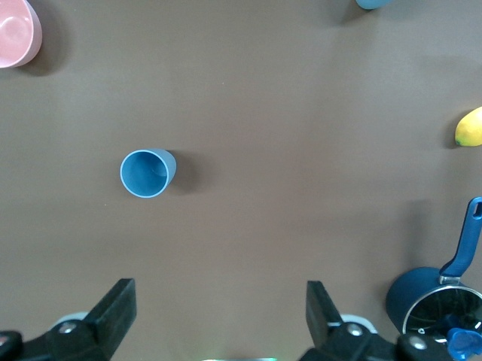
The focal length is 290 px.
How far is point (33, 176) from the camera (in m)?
0.578
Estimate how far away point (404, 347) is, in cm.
9.4
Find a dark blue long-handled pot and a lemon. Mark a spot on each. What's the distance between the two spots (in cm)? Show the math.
Dark blue long-handled pot: pixel (436, 301), depth ~ 54.3 cm
Lemon: pixel (468, 127), depth ~ 50.8 cm
Gap across the image ~ 32.4 cm
Depth gap = 54.3 - 50.8 = 3.5 cm
Distance = sqrt(gap across the image**2 + depth gap**2) = sqrt(32.4**2 + 3.5**2) = 32.6 cm
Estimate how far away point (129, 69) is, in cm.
53.3
